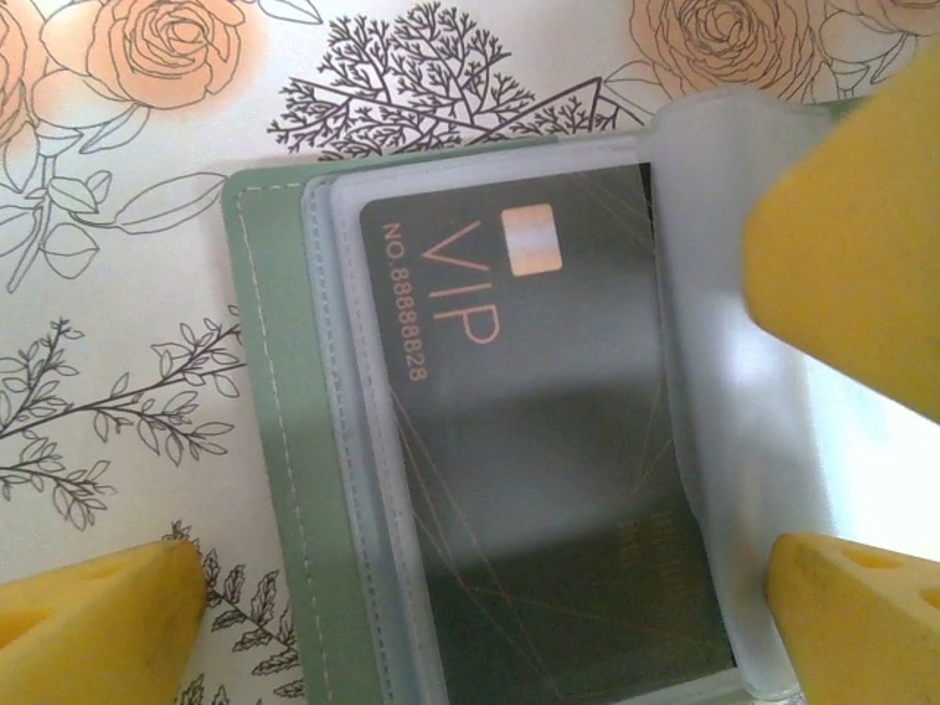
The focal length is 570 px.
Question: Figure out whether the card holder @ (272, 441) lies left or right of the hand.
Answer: left

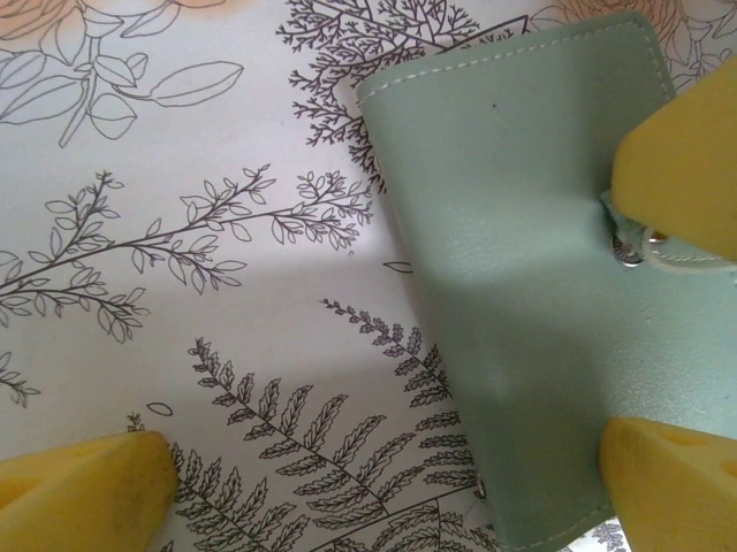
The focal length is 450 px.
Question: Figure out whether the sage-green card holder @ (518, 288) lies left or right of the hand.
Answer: right

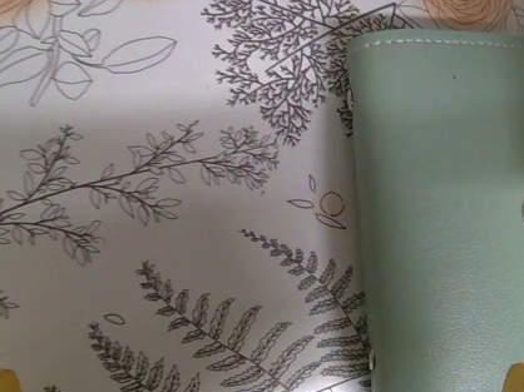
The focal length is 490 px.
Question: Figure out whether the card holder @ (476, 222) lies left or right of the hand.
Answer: right

